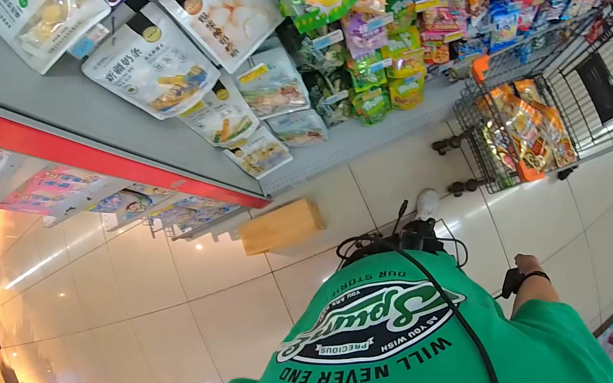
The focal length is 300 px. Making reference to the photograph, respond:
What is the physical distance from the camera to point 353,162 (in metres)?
1.423

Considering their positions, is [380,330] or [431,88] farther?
[431,88]

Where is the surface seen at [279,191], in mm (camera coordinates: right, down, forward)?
(-128, -2, 1465)

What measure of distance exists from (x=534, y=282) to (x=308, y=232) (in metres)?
1.013

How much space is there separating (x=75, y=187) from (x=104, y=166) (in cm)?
15.2

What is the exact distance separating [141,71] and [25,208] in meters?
0.610

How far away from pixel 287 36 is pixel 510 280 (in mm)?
951

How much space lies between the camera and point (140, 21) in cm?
46.2

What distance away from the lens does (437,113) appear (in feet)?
4.347

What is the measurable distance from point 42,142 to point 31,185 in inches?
9.10

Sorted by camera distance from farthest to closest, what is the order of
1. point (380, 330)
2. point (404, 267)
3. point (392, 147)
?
point (392, 147), point (404, 267), point (380, 330)

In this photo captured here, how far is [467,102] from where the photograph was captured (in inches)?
33.96

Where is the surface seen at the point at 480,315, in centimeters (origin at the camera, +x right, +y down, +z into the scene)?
(18.4, 13.0, 26.1)

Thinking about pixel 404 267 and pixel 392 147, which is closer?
pixel 404 267

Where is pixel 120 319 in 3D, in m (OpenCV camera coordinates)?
(-1.300, 0.914, 1.700)

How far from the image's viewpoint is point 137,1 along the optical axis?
460 millimetres

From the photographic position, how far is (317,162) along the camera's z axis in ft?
4.601

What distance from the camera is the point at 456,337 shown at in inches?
9.32

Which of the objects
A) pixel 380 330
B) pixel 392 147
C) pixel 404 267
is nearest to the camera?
pixel 380 330

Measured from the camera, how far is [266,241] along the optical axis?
1341 mm

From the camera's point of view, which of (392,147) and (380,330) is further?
(392,147)

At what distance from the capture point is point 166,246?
1657mm

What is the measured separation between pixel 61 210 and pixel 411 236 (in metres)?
0.977
